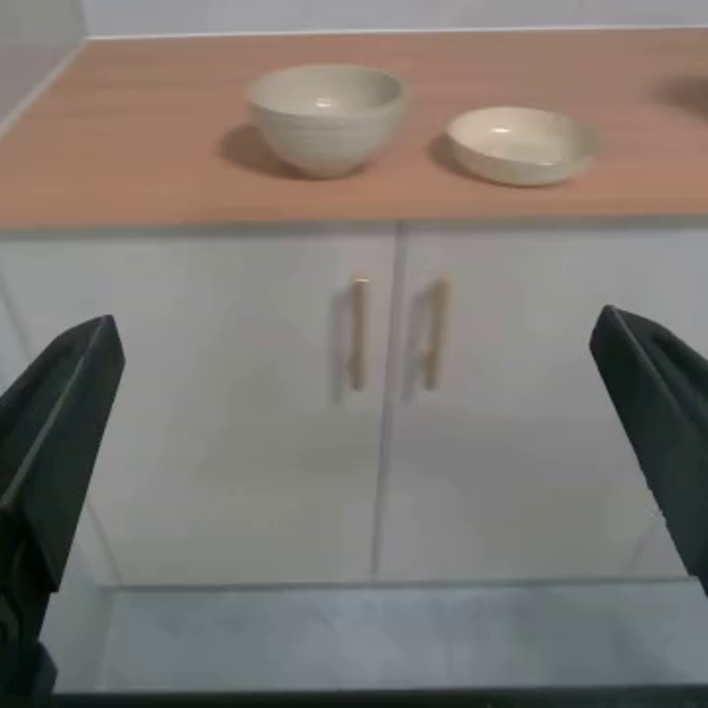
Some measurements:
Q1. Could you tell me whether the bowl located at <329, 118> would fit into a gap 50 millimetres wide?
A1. no

